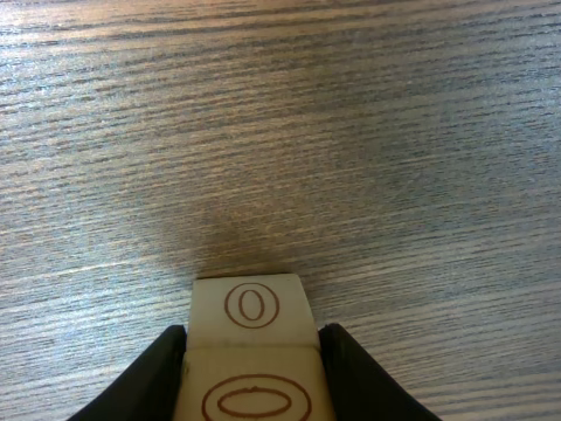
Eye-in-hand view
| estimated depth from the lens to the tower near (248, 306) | 9.3 centimetres |
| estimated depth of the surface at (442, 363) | 13.5 centimetres |
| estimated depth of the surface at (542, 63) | 10.3 centimetres |
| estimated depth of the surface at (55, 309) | 10.6 centimetres |
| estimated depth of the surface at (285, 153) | 10.1 centimetres |
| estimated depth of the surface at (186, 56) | 8.9 centimetres |
